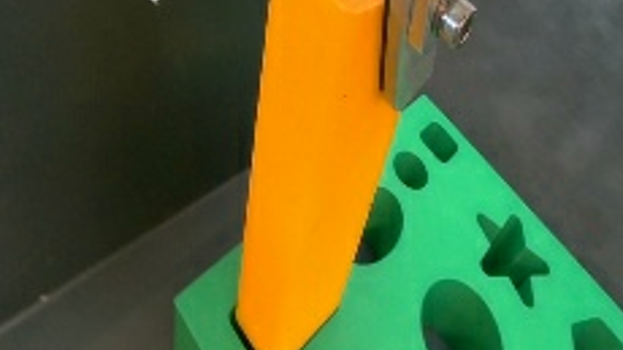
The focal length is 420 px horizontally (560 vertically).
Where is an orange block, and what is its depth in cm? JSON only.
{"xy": [323, 126], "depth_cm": 12.6}
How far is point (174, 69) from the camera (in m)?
0.25
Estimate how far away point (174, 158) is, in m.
0.27
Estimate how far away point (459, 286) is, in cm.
26.7
